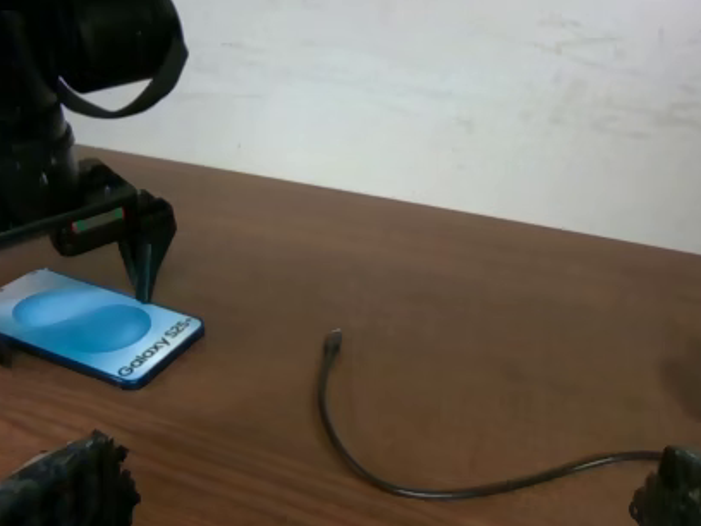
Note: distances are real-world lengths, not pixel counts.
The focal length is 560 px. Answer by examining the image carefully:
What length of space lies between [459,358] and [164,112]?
503 mm

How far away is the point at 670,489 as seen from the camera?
8.5cm

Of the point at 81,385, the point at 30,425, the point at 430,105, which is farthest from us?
the point at 430,105

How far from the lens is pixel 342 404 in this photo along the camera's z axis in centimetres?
35.3

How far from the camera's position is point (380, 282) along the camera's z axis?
0.485m

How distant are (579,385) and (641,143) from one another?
291 mm

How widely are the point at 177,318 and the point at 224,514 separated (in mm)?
167

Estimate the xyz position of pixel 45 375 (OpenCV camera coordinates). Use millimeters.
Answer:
(-194, 72, 370)

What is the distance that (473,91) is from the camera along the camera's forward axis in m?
0.573

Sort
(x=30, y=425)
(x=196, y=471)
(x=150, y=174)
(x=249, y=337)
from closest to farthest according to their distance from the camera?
(x=196, y=471) → (x=30, y=425) → (x=249, y=337) → (x=150, y=174)

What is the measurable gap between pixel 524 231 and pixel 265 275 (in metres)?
0.284

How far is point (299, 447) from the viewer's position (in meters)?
0.323

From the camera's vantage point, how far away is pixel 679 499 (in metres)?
0.082

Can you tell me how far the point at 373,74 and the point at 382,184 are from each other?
4.88 inches

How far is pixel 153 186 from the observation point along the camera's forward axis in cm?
65.6

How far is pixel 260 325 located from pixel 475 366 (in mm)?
162

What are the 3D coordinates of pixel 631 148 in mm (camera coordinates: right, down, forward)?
(283, -115, 540)

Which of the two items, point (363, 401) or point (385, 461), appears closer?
point (385, 461)

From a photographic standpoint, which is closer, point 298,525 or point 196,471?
point 298,525

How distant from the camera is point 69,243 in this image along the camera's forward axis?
1.098 ft

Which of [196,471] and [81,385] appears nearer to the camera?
[196,471]

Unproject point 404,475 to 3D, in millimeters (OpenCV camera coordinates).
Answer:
(30, 117, 307)

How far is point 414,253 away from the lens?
0.536m
